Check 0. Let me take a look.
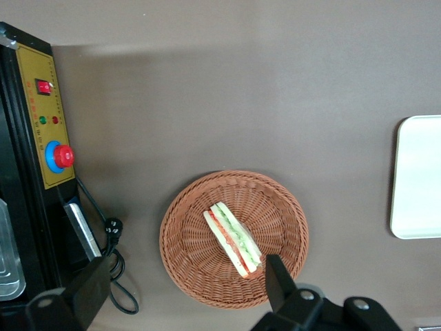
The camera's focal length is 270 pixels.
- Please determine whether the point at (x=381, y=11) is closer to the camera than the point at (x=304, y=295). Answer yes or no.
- no
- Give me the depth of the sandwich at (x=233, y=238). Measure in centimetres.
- around 48.6 cm
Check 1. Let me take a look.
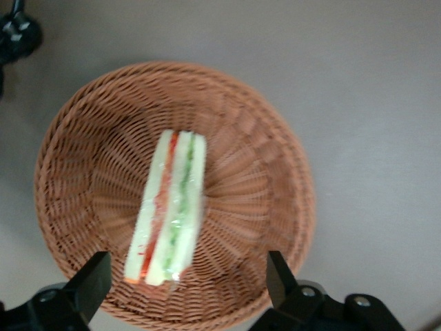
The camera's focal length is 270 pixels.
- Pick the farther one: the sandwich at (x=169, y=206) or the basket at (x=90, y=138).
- the basket
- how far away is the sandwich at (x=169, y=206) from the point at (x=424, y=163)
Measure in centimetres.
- around 27.9 cm
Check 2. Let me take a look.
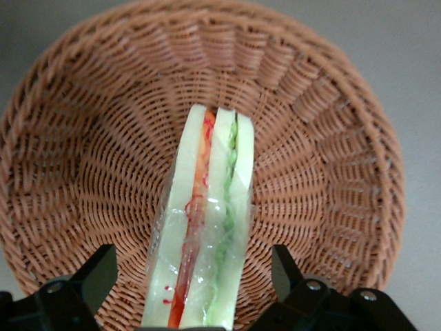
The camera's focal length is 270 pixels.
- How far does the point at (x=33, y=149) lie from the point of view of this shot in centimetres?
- around 19.5 cm
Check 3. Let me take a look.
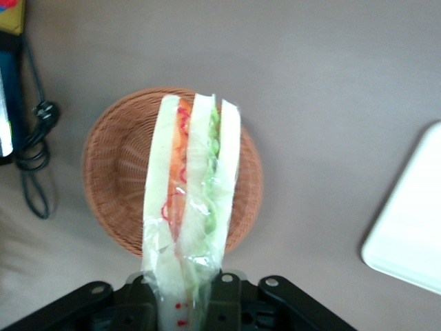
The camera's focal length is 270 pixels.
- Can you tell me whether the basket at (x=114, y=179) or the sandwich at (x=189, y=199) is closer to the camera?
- the sandwich
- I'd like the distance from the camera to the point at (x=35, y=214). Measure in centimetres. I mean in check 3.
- around 52.9 cm
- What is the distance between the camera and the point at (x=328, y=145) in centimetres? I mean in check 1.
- around 29.8 cm
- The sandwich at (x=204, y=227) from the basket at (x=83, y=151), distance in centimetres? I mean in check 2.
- around 13.7 cm
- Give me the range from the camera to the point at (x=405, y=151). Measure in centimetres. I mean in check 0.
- around 55.0 cm
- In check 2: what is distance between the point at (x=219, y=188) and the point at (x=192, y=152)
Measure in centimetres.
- around 2.8 cm
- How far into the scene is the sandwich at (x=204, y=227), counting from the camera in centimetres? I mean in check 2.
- around 15.5 cm
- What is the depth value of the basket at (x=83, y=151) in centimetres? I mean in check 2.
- around 22.6 cm
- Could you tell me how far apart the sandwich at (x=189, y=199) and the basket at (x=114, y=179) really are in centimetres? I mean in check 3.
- around 40.1 cm
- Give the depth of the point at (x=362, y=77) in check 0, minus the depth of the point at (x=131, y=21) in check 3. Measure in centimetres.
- 10.1 cm
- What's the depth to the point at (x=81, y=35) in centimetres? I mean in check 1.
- around 29.9 cm
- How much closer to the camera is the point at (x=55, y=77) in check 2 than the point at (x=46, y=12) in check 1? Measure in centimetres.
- 12.4 cm
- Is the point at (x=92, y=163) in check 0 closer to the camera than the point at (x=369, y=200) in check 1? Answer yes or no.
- no
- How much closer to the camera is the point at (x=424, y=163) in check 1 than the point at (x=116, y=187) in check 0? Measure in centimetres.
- 25.9 cm
